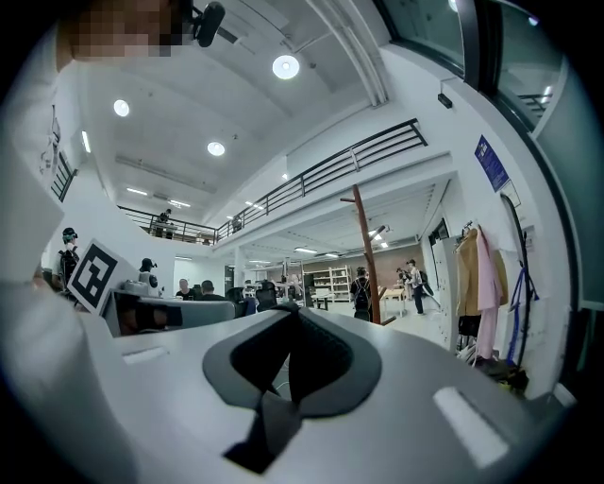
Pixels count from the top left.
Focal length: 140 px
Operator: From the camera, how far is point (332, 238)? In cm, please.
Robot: The camera is separated from point (332, 238) by 512.3cm.
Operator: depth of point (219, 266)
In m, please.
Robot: Measured from the camera, point (219, 266) is 6.986m away.
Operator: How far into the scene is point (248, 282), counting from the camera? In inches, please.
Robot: In camera coordinates, point (248, 282) has a depth of 161.8in.
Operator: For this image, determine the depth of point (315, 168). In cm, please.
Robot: From where the picture was taken, point (315, 168) is about 314.7cm away.
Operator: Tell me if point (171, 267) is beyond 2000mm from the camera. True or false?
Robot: True.
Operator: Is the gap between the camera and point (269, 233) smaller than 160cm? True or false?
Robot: False.
